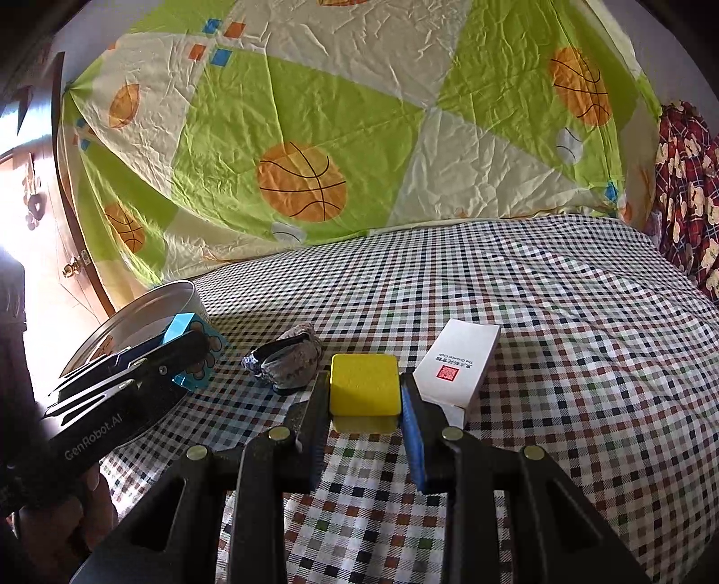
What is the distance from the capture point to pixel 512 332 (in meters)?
0.204

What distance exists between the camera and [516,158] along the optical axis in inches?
13.89

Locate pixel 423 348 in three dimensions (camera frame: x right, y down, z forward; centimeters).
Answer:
(4.9, 3.1, 21.7)

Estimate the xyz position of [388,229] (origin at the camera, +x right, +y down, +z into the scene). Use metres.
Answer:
(0.046, -0.141, 0.472)

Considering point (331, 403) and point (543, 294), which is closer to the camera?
point (331, 403)

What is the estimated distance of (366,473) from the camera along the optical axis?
0.445ft

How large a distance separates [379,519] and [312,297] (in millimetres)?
269

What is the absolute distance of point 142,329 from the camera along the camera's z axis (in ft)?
1.173

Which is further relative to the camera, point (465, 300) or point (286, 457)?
point (465, 300)

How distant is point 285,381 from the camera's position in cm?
19.8

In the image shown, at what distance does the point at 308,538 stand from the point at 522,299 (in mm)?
260

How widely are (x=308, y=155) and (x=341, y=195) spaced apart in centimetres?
9.1

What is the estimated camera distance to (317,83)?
32.6 cm

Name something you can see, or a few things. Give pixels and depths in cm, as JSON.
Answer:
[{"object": "tin", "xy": [148, 306], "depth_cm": 35.6}, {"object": "checked tablecloth", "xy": [562, 315], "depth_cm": 20.0}, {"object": "white card box", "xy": [459, 360], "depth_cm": 16.2}, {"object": "blue brick", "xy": [178, 327], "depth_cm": 14.5}, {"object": "yellow block", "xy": [365, 389], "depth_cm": 10.6}]

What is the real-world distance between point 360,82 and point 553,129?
328 mm

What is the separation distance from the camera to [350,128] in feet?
1.209

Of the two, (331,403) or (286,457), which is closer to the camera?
(286,457)

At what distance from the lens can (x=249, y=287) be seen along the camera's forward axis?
16.84 inches
